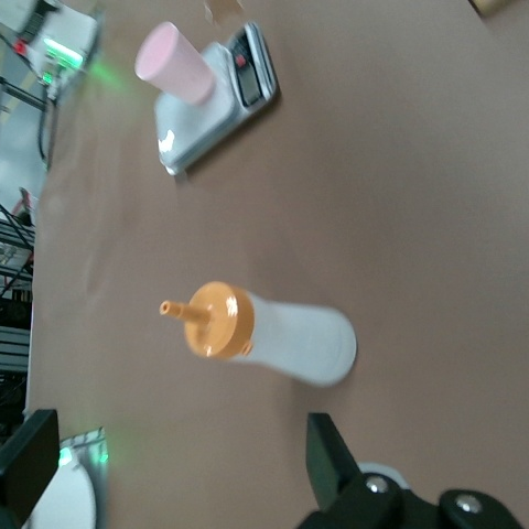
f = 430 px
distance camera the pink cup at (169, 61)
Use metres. 0.518 metres.
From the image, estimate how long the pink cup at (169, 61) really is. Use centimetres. 10.8 centimetres.
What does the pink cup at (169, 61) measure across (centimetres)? 6.7 centimetres.
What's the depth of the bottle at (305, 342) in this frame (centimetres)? 34.3 centimetres.
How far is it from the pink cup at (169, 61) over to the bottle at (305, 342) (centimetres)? 38.0 centimetres.
